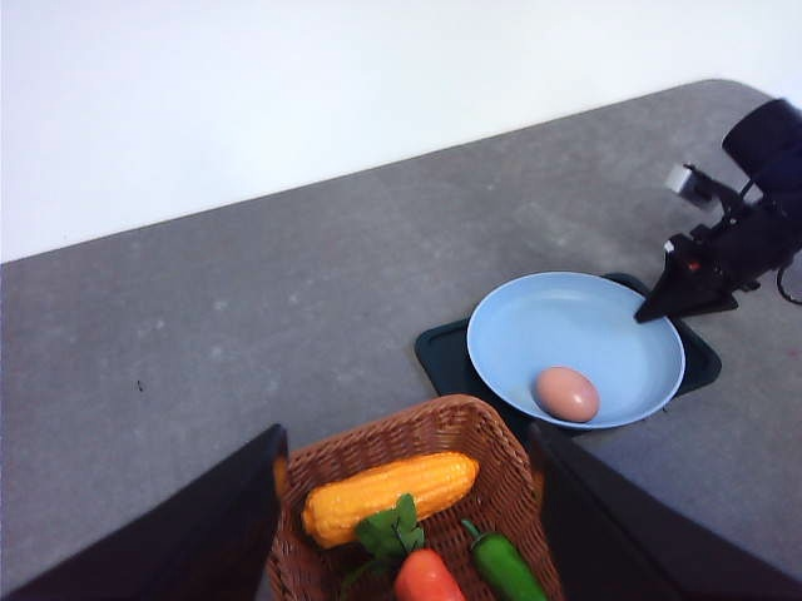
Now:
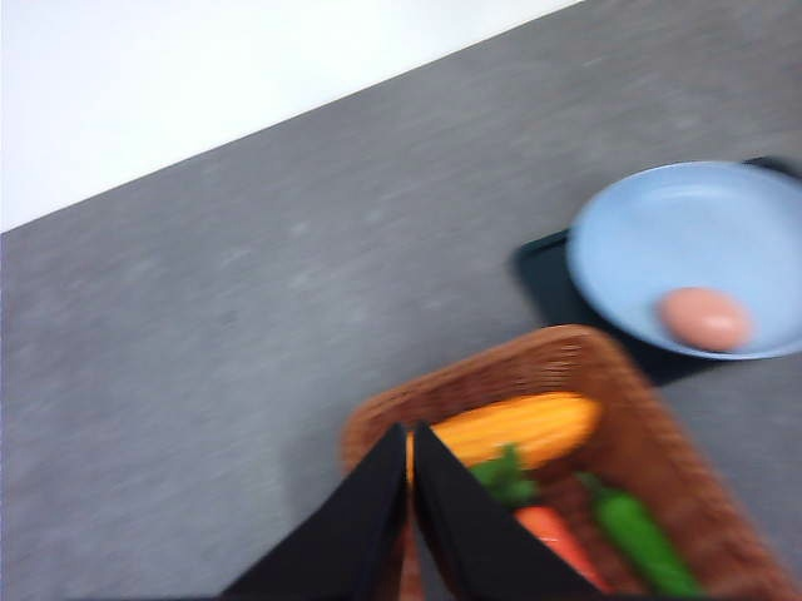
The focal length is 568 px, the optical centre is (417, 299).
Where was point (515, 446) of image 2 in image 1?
[410, 497]
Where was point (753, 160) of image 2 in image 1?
[611, 275]
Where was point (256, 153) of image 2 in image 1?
[184, 235]
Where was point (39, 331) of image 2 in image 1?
out of view
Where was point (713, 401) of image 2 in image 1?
hidden
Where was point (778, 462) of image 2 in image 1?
hidden
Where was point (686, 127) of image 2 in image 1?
[560, 244]
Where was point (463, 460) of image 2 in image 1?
[364, 509]
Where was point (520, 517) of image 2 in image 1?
[411, 561]
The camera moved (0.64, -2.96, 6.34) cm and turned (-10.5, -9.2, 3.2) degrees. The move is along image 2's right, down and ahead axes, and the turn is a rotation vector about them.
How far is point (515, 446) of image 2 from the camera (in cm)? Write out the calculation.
Same point in image 1: (410, 497)
Lens distortion: small
Corrected for the turn = (410, 497) rotated by (10.5, 9.2, -3.2) degrees = (508, 385)
Parallax in y = 385 - 446 = -61 px
Pixels from centre = 385 - 299 = 86 px
Depth = (focal length * move down - pixels from centre * move ahead) / parallax = (568 * (-2.96) - 86 * 6.34) / (-61) = (-1681.28 - 545.24) / (-61) = -2226.52 / (-61) = 36.5 cm
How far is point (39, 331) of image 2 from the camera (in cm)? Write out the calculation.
Same point in image 1: out of view, so can't triangulate
Estimated depth: about 60.1 cm
